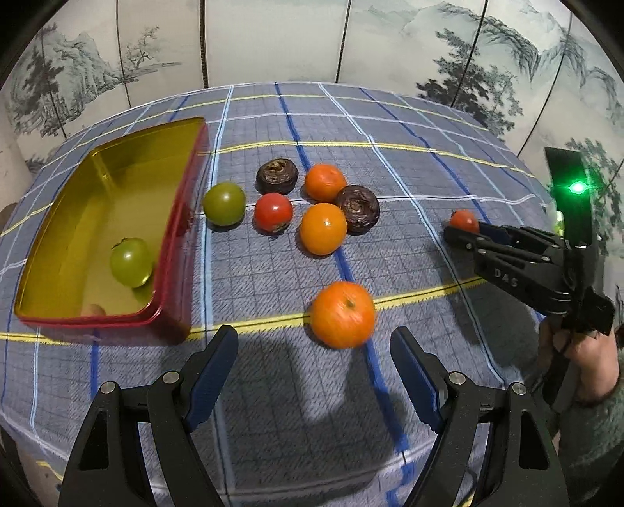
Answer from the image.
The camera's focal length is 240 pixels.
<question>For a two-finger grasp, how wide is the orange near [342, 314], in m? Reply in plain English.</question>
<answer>To grasp the orange near [342, 314], the gripper must open about 0.040m.</answer>
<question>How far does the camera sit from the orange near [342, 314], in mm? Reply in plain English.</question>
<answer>In camera coordinates, the orange near [342, 314] has a depth of 131mm.</answer>
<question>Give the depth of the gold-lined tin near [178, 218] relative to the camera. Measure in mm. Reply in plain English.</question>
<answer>Seen from the camera, the gold-lined tin near [178, 218] lies at a depth of 137mm.</answer>
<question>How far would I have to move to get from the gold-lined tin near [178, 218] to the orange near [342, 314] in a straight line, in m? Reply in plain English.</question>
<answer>Going straight from the gold-lined tin near [178, 218] to the orange near [342, 314] covers 0.120m.</answer>
